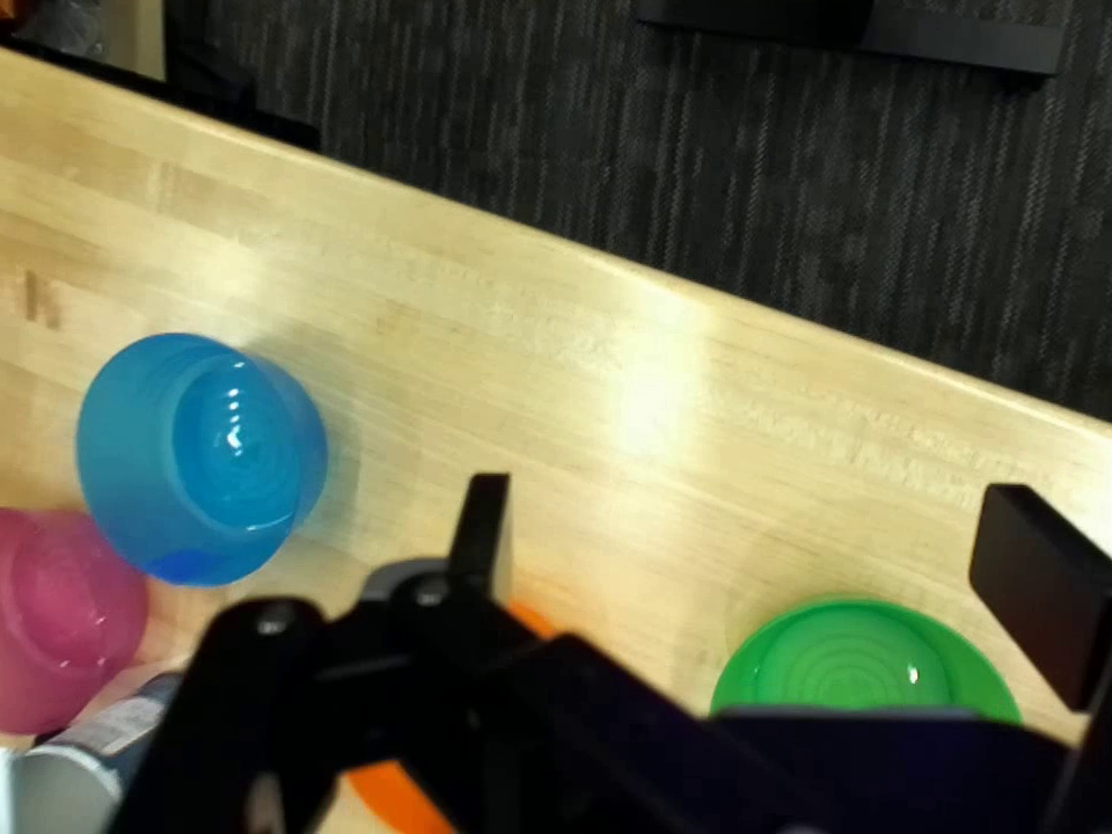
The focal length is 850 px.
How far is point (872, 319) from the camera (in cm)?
113.2
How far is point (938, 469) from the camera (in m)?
0.366
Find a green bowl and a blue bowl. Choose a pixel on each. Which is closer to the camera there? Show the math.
Green bowl: pixel (850, 660), depth ≈ 38.1 cm
Blue bowl: pixel (198, 456), depth ≈ 44.4 cm
Depths: 38.1 < 44.4
Closer to the camera: green bowl
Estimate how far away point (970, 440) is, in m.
0.362
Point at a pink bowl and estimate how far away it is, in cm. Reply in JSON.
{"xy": [35, 620], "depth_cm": 46.4}
